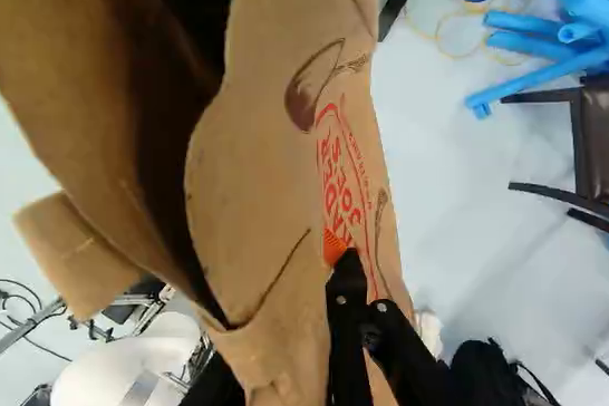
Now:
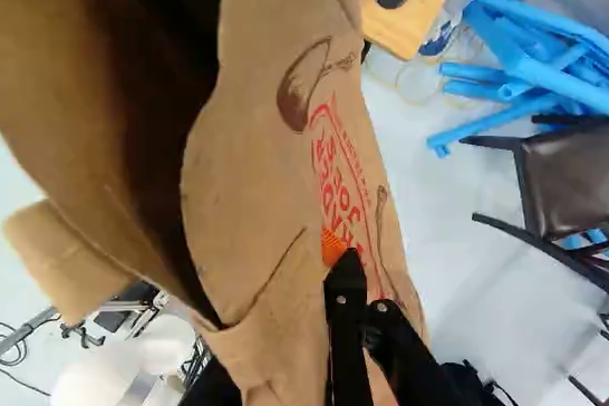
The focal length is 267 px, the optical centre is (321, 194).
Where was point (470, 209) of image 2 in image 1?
[507, 177]
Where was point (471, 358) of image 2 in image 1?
[496, 336]
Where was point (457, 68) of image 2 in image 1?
[505, 18]
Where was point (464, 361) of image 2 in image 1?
[489, 340]
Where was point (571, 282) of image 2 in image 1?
[607, 260]
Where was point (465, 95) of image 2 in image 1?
[511, 48]
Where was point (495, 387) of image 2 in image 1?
[519, 367]
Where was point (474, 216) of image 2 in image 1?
[511, 185]
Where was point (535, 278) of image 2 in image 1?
[570, 254]
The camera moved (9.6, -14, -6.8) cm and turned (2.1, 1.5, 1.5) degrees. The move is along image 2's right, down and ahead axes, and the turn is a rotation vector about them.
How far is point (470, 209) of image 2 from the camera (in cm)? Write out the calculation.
Same point in image 1: (507, 177)
Lens distortion: small
Without the rotation = (507, 177) rotated by (-2.1, -1.5, -1.5) degrees = (496, 182)
Shift in y = 182 - 209 = -27 px
Pixels from centre = 182 - 194 = -12 px
Depth = (focal length × move down - pixels from centre × move ahead) / shift = (267 × (-14) - (-12) × (-6.8)) / (-27) = (-3738 - 81.6) / (-27) = -3819.6 / (-27) = 141.5 cm
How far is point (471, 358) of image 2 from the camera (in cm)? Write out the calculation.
Same point in image 1: (496, 336)
Lens distortion: small
Without the rotation = (496, 336) rotated by (-2.1, -1.5, -1.5) degrees = (493, 342)
Shift in x = 493 - 471 = 22 px
Pixels from centre = 493 - 321 = 172 px
Depth = (focal length × move right - pixels from centre × move ahead) / shift = (267 × 9.6 - 172 × (-6.8)) / 22 = (2563.2 - (-1169.6)) / 22 = 3732.8 / 22 = 169.7 cm
